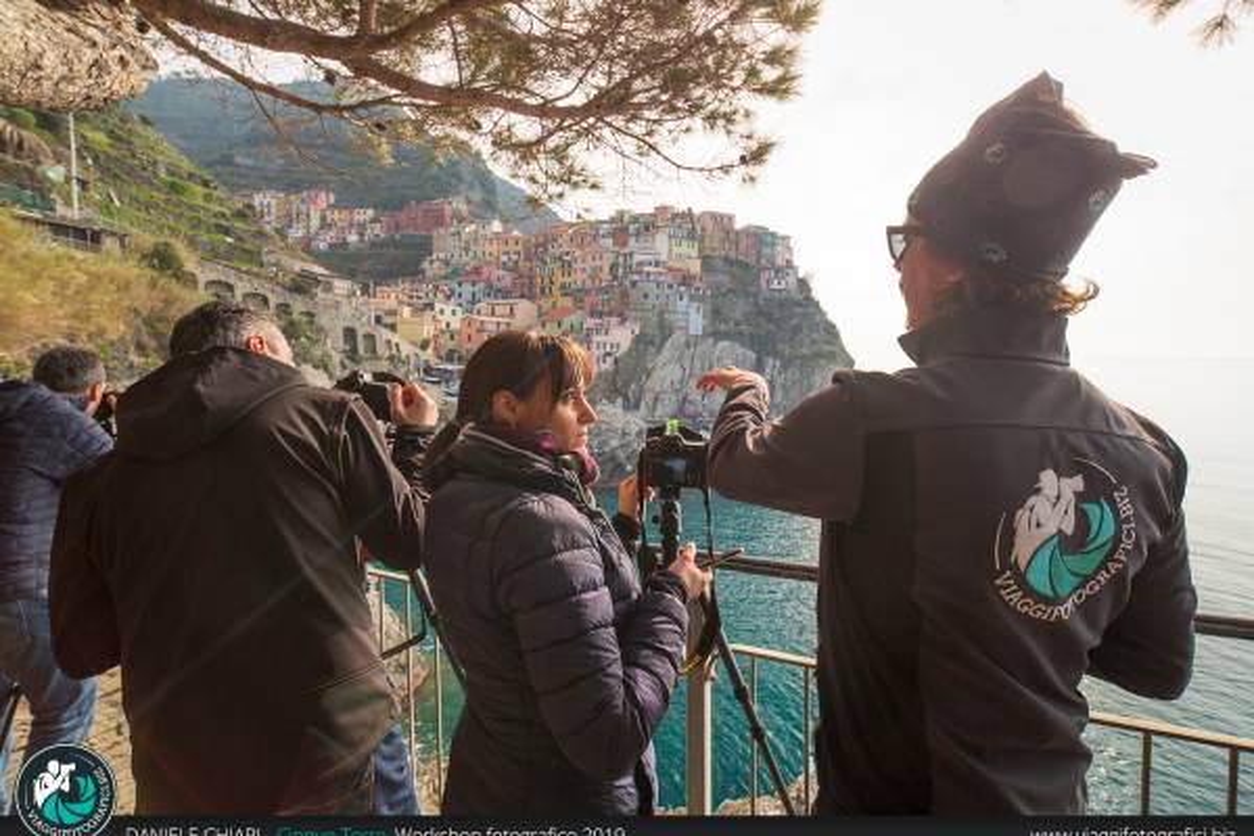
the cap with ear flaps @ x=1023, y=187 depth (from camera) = 1.0 metres
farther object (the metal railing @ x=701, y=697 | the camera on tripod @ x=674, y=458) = the metal railing
